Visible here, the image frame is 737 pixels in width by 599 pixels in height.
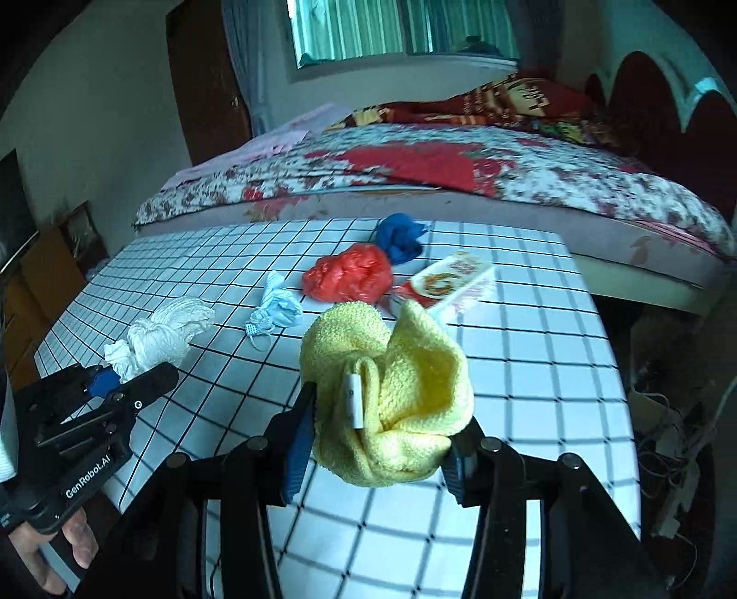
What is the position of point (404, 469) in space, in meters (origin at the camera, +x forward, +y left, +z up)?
(0.088, -0.012, -0.053)

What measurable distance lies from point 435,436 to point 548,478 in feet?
0.134

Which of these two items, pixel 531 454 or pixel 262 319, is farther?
pixel 262 319

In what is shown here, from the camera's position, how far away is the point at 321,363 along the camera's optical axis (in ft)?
0.385

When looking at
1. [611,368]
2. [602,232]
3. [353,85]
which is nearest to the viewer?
[611,368]

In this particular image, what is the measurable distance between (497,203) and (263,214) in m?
0.488

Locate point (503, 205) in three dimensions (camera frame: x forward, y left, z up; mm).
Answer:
(432, -236, 198)

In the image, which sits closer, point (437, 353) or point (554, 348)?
point (437, 353)

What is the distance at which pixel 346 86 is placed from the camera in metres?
1.413

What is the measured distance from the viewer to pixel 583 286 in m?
0.279

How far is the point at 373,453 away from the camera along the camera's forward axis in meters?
0.088

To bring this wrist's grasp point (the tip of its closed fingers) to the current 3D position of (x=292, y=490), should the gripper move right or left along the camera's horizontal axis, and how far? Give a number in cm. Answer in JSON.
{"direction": "left", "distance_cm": 2.4}

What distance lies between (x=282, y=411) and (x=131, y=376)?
0.427 ft

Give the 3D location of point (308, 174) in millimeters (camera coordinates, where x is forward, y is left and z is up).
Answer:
(513, 126, 289)

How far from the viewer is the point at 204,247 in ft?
1.619

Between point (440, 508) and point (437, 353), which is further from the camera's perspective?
point (440, 508)

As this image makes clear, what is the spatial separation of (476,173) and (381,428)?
19.28 inches

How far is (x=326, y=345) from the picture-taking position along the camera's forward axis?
12.2cm

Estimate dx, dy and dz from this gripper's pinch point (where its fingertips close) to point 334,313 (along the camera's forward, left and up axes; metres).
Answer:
(0.005, 0.018, 0.038)

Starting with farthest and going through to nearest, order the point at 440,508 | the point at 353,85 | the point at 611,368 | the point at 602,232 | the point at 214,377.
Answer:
the point at 353,85, the point at 602,232, the point at 214,377, the point at 611,368, the point at 440,508

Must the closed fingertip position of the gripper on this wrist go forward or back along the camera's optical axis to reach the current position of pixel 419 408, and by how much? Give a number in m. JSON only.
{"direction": "back", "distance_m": 0.037}

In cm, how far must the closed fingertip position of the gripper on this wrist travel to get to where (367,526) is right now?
10.1

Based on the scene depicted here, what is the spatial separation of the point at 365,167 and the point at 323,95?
161.3 cm

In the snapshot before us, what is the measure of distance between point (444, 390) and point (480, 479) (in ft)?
0.105

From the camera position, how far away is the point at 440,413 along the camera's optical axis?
0.282ft

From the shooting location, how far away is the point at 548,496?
0.197 feet

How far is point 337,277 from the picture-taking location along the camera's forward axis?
0.287 m
